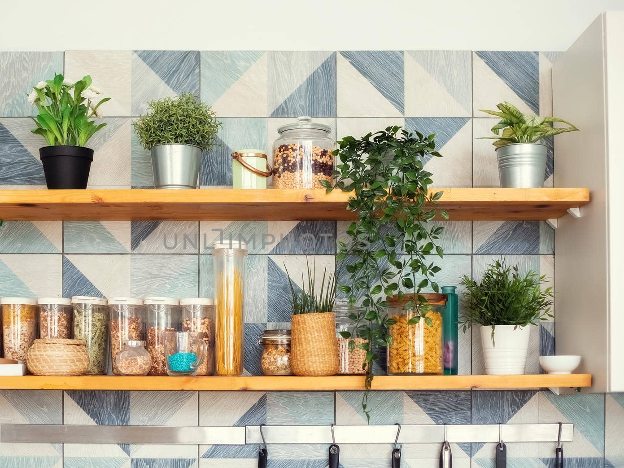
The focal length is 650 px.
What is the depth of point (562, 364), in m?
1.538
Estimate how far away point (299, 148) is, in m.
1.546
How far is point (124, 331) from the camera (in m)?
1.569
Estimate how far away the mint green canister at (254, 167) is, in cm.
155.4
